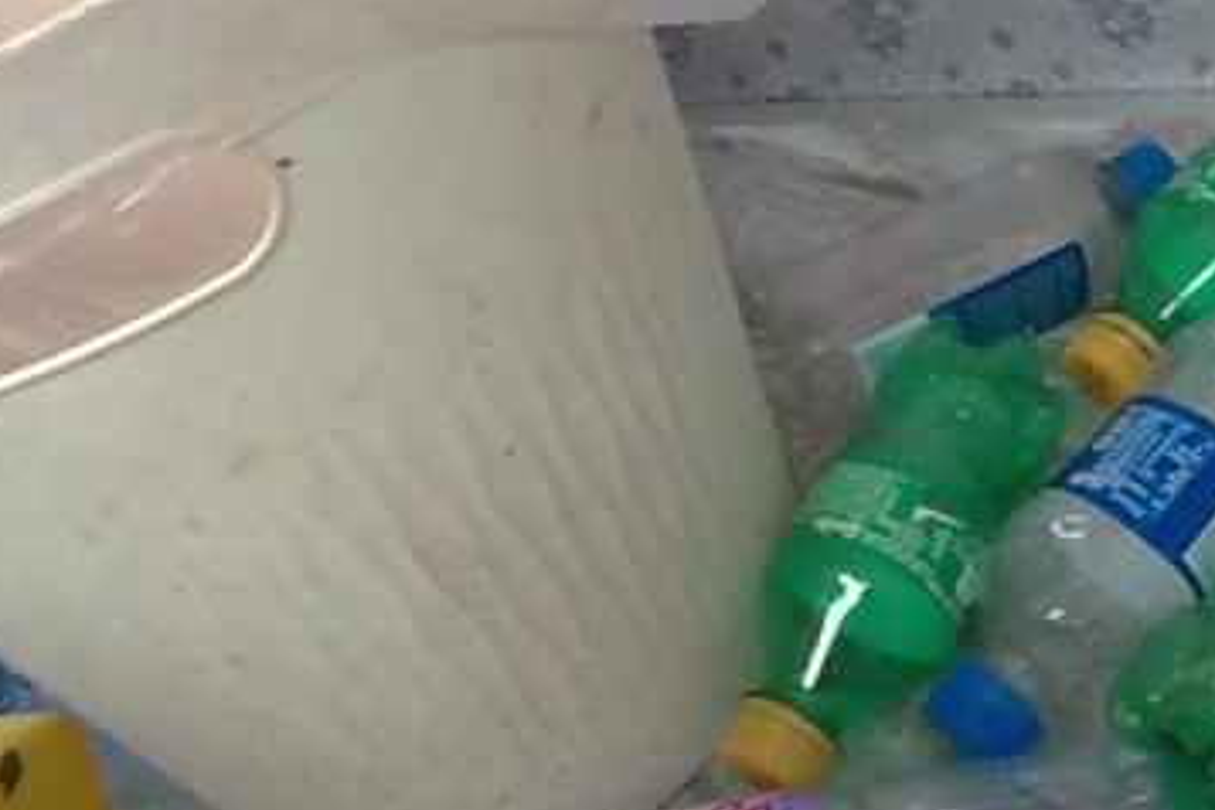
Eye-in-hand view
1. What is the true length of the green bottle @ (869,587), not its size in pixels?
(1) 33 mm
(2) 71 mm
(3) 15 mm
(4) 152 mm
(4) 152 mm
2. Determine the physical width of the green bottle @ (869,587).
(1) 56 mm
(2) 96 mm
(1) 56 mm
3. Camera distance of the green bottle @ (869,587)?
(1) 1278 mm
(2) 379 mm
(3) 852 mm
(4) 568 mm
(2) 379 mm
